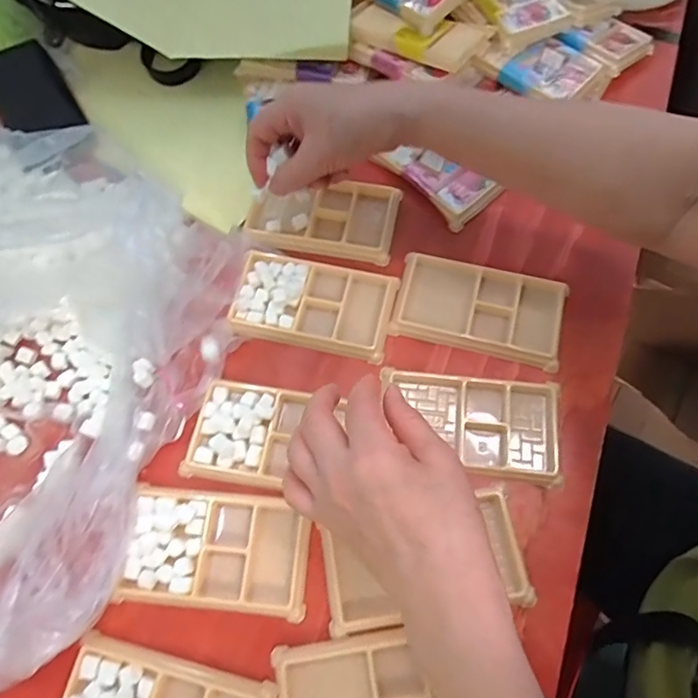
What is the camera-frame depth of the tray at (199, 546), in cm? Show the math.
Opposite edges: (132, 542), (306, 562)
Physical size across the line of sight ~ 12.5 cm
Size in pixels = sqrt((306 - 132)**2 + (562 - 542)**2) = 175 px
Focal length ~ 500 px
Depth = focal length * physical size / size in pixels = 500 * 12.5 / 175 = 35.7 cm
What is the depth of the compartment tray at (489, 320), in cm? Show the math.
Opposite edges: (398, 292), (560, 329)
Physical size across the line of sight ~ 13.9 cm
Size in pixels = sqrt((560 - 398)**2 + (329 - 292)**2) = 166 px
Depth = focal length * physical size / size in pixels = 500 * 13.9 / 166 = 41.9 cm
